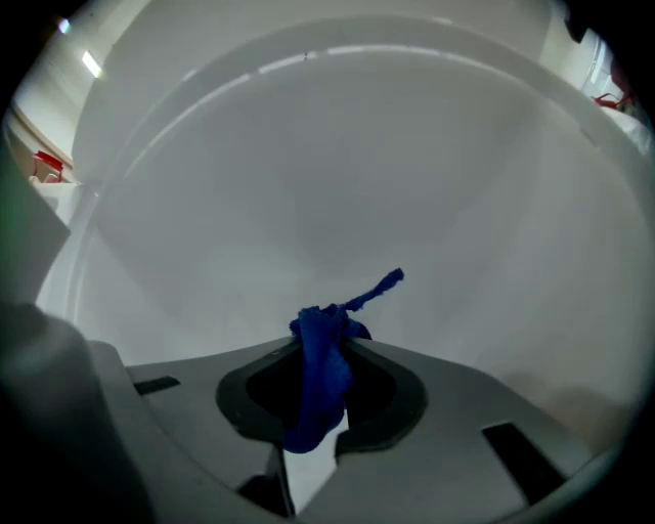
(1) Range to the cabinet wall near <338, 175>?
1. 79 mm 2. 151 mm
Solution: 2. 151 mm
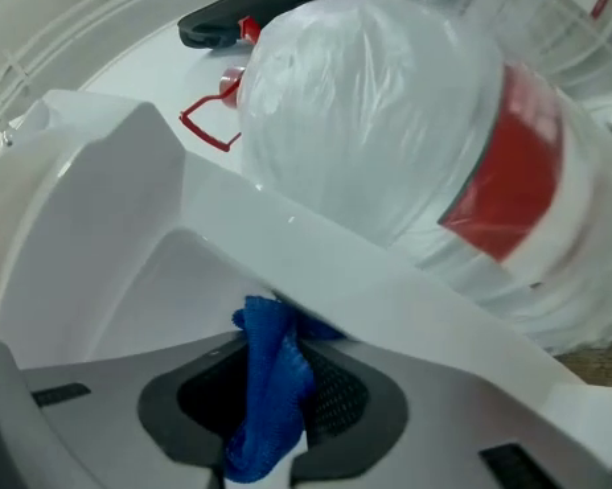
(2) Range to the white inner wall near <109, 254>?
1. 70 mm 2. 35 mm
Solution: 1. 70 mm
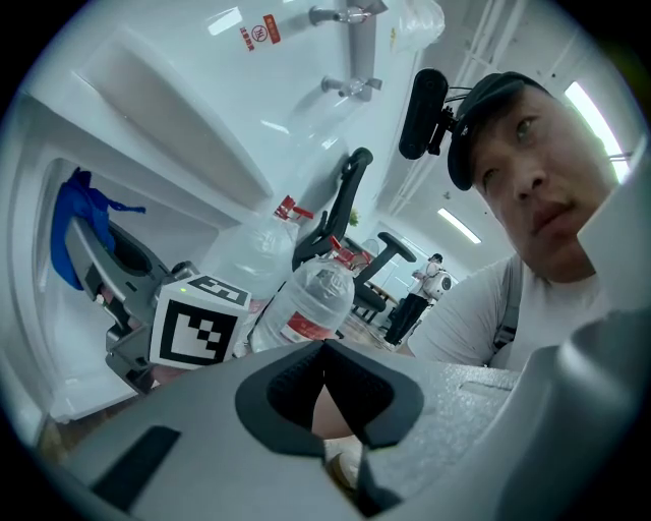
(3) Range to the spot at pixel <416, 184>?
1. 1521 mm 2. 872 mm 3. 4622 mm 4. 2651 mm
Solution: 4. 2651 mm
